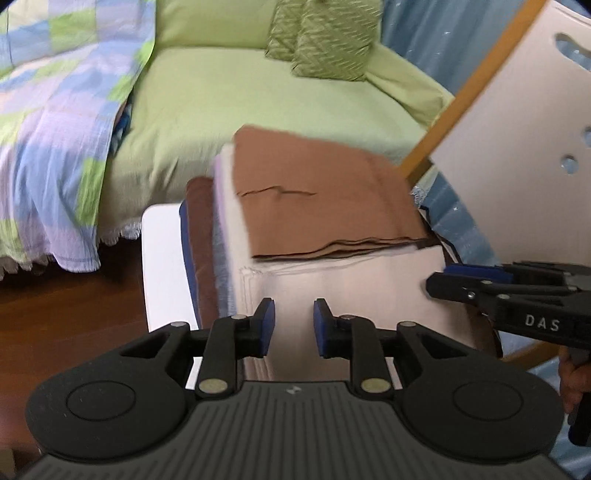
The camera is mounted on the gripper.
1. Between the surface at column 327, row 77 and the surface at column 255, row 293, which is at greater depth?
The surface at column 327, row 77
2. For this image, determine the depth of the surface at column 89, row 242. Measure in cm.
45.1 cm
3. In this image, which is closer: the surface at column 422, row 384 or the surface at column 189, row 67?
The surface at column 422, row 384
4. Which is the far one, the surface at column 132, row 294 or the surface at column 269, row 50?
The surface at column 269, row 50
